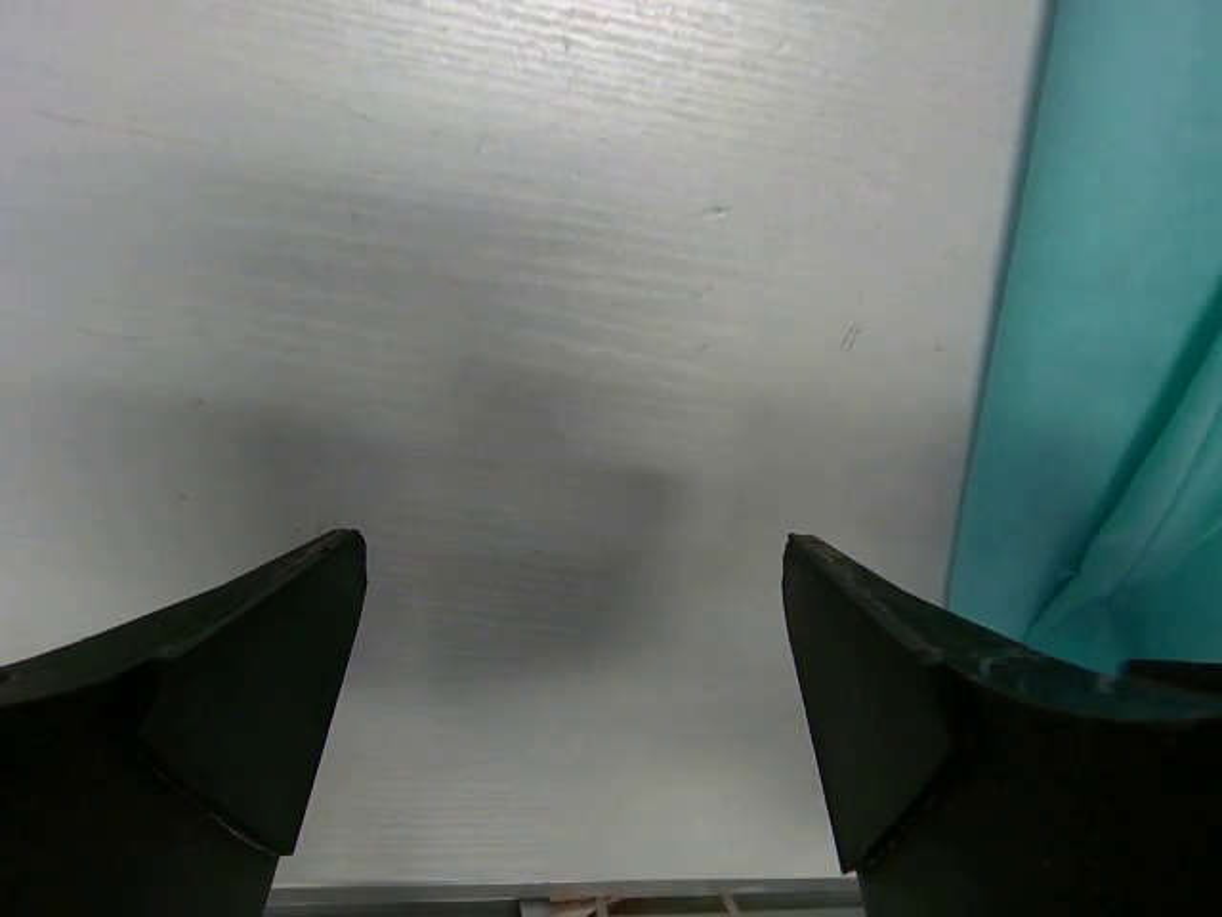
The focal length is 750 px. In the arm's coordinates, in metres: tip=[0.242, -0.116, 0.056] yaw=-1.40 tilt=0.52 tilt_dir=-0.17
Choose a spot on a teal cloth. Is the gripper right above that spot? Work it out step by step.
Teal cloth: at (1089, 553)
Where the gripper would land: (542, 459)
Offset right in the picture ≈ 0.168 m
Offset up in the picture ≈ -0.040 m
Picture right, in the arm's axes = (cos(yaw), sin(yaw)) = (cos(-1.40), sin(-1.40)) = (0.170, -0.985)
Picture up, in the arm's axes = (-sin(yaw), cos(yaw)) = (0.985, 0.170)
Move = offset right × picture right + offset up × picture up = 0.168 × (0.170, -0.985) + (-0.040) × (0.985, 0.170) = (-0.011, -0.172) m
Target = tip + move = (0.242, -0.116) + (-0.011, -0.172) = (0.231, -0.288) m
Distance to move = √((-0.011)² + (-0.172)²) = 0.172 m
Lined up (within 0.02 m)? 0.172 ≥ 0.02, so no
